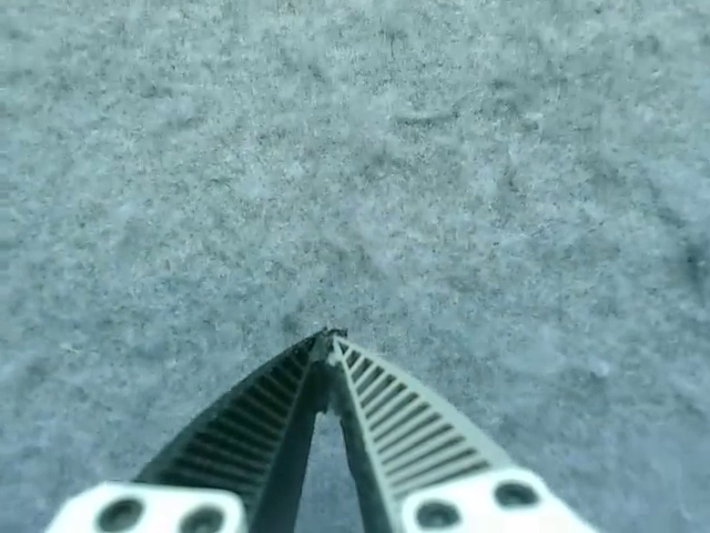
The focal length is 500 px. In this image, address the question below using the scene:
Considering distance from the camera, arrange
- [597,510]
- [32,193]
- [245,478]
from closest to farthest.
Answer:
[245,478], [597,510], [32,193]

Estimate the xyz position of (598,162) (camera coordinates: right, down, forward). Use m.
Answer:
(0.083, -0.035, 0.172)

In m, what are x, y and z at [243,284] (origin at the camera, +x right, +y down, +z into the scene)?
(-0.035, 0.006, 0.157)

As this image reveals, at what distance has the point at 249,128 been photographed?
0.172 meters

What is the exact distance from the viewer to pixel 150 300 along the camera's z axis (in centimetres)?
15.6

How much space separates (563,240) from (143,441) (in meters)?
0.143

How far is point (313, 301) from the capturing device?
6.16 inches

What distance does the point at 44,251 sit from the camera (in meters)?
0.159

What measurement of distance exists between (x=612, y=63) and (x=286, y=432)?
6.80 inches

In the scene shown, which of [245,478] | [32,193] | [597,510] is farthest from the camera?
[32,193]

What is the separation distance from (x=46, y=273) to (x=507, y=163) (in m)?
0.154

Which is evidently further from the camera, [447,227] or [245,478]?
[447,227]

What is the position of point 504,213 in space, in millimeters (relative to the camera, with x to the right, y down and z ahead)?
(49, -17, 166)

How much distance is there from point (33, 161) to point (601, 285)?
0.625 ft

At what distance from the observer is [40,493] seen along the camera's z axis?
140mm

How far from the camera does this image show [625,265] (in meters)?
0.162

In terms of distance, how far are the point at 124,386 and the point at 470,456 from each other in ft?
0.359

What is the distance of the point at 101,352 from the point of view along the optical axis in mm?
151

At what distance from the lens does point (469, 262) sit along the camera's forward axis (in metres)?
0.161

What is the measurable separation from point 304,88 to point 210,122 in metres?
0.035

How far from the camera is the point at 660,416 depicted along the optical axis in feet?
0.493

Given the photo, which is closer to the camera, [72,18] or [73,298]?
[73,298]

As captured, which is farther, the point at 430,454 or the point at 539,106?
the point at 539,106
